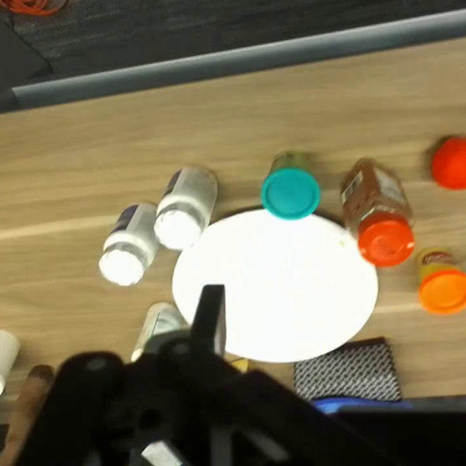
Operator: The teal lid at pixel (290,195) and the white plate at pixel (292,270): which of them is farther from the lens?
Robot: The white plate.
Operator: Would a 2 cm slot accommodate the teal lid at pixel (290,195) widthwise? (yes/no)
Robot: No.
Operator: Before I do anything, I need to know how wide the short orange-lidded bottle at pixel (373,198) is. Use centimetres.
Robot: 5.3 cm.
